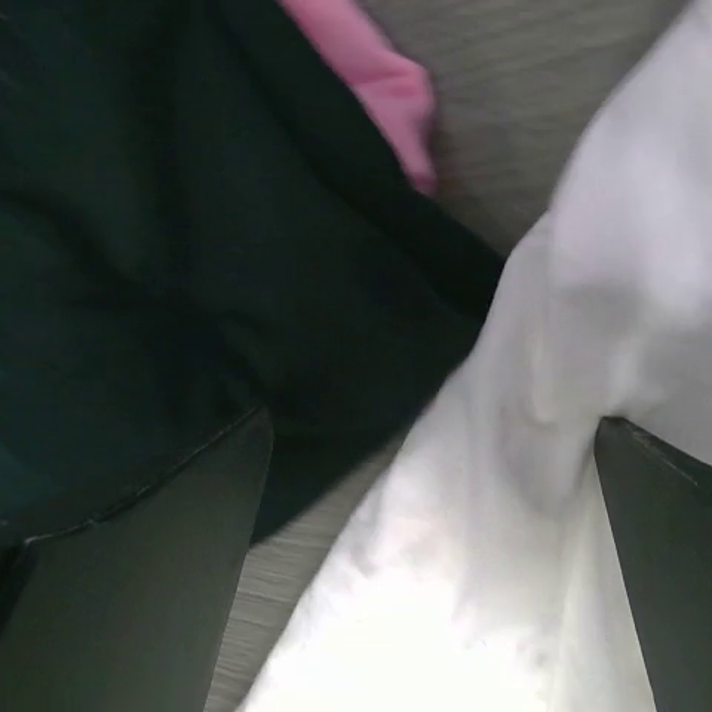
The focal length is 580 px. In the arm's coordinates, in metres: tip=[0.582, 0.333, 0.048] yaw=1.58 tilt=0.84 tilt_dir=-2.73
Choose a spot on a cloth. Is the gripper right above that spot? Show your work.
Cloth: pixel (390, 85)
Going straight down, the gripper lands at: (441, 419)
Offset right in the image ≈ -0.010 m
Offset up in the image ≈ 0.084 m
Image right, in the arm's axes = (cos(yaw), sin(yaw)) = (cos(1.58), sin(1.58)) = (-0.009, 1.000)
Image up, in the arm's axes = (-sin(yaw), cos(yaw)) = (-1.000, -0.009)
Move = offset right × image right + offset up × image up = -0.010 × (-0.009, 1.000) + 0.084 × (-1.000, -0.009) = (-0.084, -0.011) m
New position = tip + move = (0.582, 0.333) + (-0.084, -0.011) = (0.498, 0.322) m
Length of the move = √((-0.084)² + (-0.011)²) = 0.085 m
Lined up (within 0.02 m)? 0.085 ≥ 0.02, so no
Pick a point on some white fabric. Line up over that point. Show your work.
White fabric: pixel (711, 282)
Going straight down, the gripper lands at: (441, 419)
Offset right in the image ≈ 0.064 m
Offset up in the image ≈ 0.036 m
Image right, in the arm's axes = (cos(yaw), sin(yaw)) = (cos(1.58), sin(1.58)) = (-0.009, 1.000)
Image up, in the arm's axes = (-sin(yaw), cos(yaw)) = (-1.000, -0.009)
Move = offset right × image right + offset up × image up = 0.064 × (-0.009, 1.000) + 0.036 × (-1.000, -0.009) = (-0.037, 0.064) m
New position = tip + move = (0.582, 0.333) + (-0.037, 0.064) = (0.545, 0.397) m
Length of the move = √((-0.037)² + 0.064²) = 0.074 m
Lined up already (within 0.02 m)? 0.074 ≥ 0.02, so no
